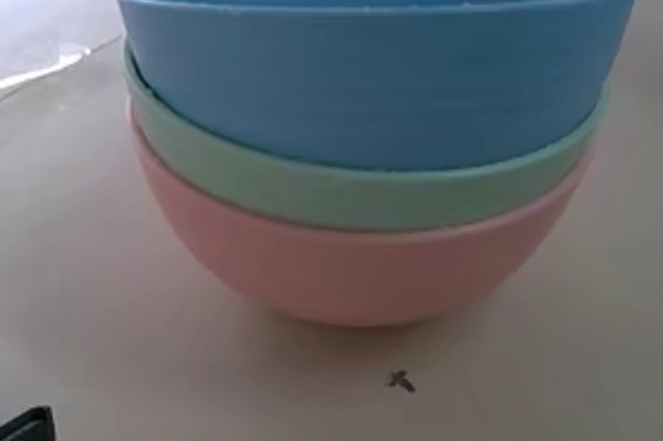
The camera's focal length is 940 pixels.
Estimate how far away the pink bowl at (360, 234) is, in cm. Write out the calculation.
True size ≈ 9.4 cm
Endpoints: (173, 225), (537, 243)
Size in the image = sqrt((537 - 173)^2 + (243 - 225)^2) = 364 px
Depth = focal length * true size / size in the image = 940 * 9.4 / 364 = 24.3 cm
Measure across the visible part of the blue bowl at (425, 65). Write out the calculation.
True size ≈ 10.9 cm
Endpoints: (138, 59), (610, 69)
Size in the image = sqrt((610 - 138)^2 + (69 - 59)^2) = 472 px
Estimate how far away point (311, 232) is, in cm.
22.0
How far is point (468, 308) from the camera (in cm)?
27.4
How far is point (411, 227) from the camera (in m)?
0.22
